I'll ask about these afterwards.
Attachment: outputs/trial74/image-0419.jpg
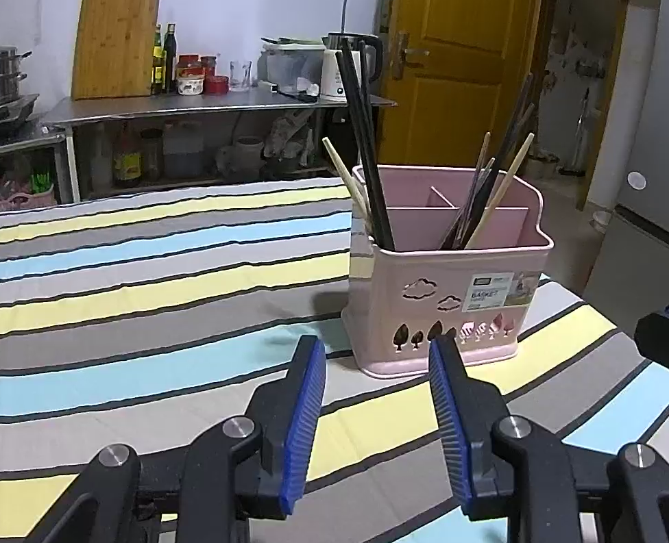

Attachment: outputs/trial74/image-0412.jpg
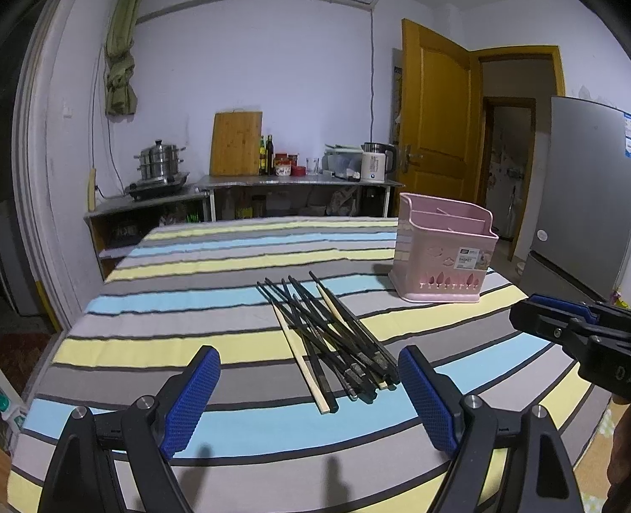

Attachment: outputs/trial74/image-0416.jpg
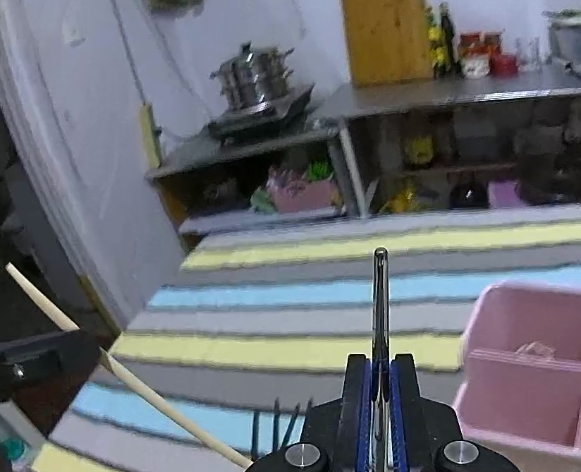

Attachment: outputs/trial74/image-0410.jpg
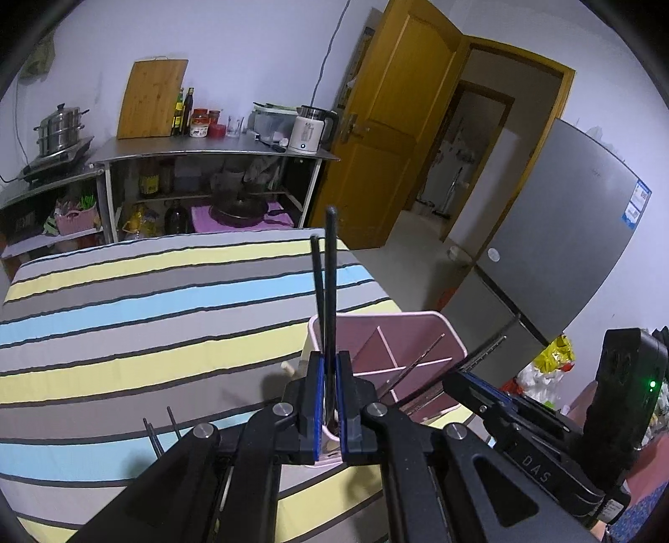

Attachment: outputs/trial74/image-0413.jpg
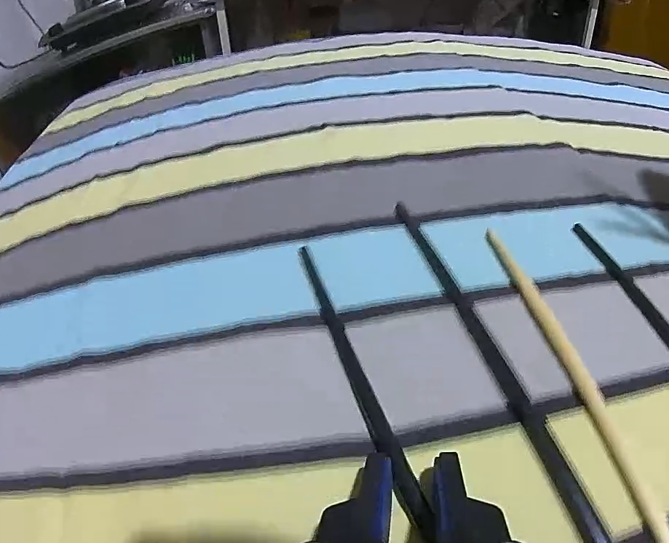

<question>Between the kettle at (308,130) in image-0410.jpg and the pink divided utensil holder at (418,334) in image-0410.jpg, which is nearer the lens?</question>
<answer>the pink divided utensil holder</answer>
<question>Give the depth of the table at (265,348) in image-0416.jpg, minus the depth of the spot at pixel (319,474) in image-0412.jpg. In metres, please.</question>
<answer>0.344 metres</answer>
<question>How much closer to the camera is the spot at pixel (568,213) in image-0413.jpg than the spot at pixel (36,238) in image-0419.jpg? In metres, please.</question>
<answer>0.259 metres</answer>
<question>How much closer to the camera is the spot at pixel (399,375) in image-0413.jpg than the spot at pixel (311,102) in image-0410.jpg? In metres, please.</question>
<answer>1.140 metres</answer>
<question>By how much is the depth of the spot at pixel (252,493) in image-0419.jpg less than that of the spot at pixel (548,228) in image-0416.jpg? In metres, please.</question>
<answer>0.425 metres</answer>
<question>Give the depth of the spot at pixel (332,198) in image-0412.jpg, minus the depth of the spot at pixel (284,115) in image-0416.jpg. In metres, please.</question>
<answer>0.360 metres</answer>
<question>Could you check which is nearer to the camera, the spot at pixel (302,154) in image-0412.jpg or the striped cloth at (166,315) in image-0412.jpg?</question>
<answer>the striped cloth at (166,315) in image-0412.jpg</answer>
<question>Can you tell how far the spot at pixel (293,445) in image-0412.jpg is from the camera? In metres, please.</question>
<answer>0.157 metres</answer>
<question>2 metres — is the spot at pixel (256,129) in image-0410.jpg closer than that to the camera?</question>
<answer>yes</answer>
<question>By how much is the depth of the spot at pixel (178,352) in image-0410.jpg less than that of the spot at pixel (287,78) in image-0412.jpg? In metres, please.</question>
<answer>1.176 metres</answer>
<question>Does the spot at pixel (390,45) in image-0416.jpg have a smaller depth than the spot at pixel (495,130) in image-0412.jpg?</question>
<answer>yes</answer>
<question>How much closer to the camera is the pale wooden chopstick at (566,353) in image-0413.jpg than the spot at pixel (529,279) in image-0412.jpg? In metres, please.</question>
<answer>0.771 metres</answer>
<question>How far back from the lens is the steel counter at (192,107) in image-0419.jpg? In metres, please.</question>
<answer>1.133 metres</answer>
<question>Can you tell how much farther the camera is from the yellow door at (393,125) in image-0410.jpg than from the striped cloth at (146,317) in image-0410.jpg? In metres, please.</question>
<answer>1.013 metres</answer>
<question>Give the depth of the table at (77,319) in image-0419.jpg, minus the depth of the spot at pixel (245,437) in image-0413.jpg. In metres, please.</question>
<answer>0.207 metres</answer>
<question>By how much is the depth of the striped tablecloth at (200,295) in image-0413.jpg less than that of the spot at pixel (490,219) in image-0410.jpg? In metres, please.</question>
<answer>2.139 metres</answer>
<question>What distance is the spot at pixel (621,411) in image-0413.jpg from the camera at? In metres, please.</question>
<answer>0.120 metres</answer>
